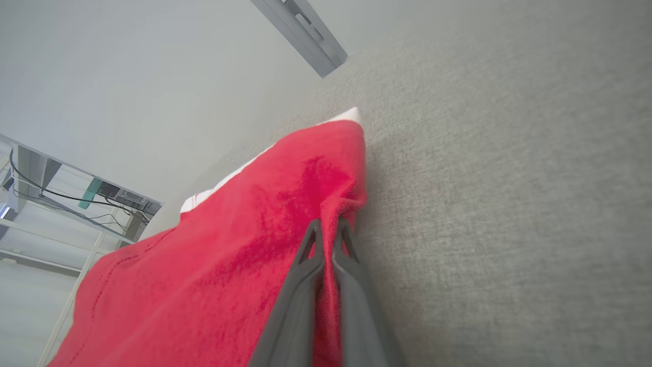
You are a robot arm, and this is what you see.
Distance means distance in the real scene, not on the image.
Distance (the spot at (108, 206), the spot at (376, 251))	1939 millimetres
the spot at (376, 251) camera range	119 millimetres
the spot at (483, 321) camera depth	78 millimetres
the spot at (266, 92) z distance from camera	591 millimetres
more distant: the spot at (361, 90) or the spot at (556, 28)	the spot at (361, 90)
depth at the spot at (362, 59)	244 millimetres
